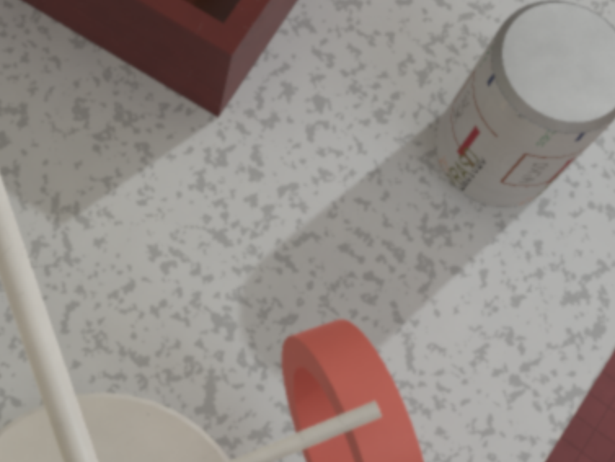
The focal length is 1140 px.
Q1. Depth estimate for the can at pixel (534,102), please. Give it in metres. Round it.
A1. 0.57

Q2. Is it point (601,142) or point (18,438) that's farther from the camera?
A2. point (601,142)

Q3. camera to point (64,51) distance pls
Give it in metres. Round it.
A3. 0.66

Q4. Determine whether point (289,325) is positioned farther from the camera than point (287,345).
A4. yes

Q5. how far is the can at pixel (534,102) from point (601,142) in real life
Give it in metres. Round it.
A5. 0.14

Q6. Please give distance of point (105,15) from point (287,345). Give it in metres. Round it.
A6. 0.23

